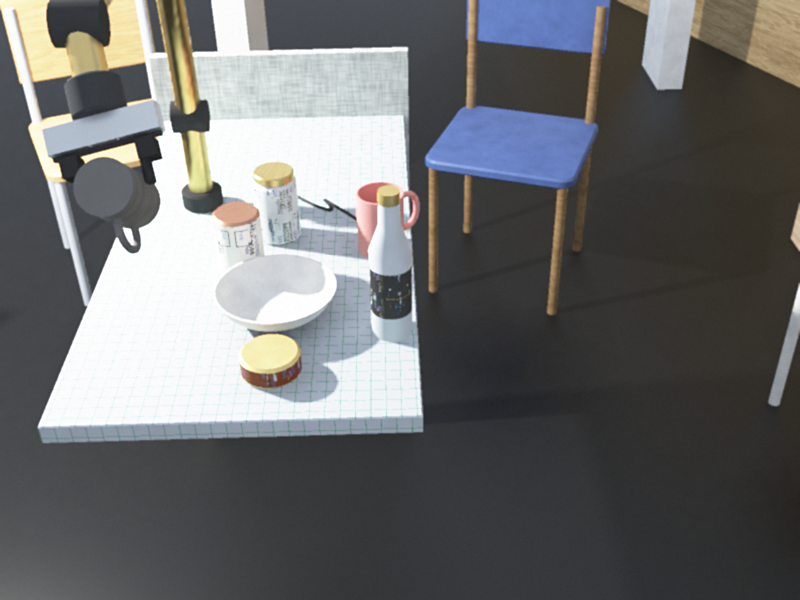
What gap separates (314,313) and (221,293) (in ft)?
0.529

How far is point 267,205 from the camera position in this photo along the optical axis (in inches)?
61.78

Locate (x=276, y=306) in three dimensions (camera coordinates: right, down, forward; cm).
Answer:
(-18.7, 1.0, 146.7)

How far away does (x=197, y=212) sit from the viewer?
170.5 cm

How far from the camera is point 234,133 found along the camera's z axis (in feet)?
6.492

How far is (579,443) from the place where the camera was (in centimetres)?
247.4

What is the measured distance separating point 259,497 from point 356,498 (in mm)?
235

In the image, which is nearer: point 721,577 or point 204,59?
point 204,59

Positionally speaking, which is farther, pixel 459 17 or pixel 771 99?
pixel 459 17

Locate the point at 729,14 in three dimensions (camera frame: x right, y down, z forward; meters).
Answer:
(1.562, -1.353, 4.584)

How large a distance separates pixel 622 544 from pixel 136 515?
1.138 metres

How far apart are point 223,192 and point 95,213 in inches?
28.08

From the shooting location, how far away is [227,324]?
1.438m

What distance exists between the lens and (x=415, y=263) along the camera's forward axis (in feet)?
10.436

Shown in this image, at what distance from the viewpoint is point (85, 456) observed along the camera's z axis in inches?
97.09

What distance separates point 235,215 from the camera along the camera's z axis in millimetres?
1483

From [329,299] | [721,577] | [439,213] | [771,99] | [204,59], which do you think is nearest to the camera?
[329,299]

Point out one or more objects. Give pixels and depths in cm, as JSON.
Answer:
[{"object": "mug", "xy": [117, 197], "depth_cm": 106.7}, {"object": "bottle", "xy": [390, 271], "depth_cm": 132.6}]
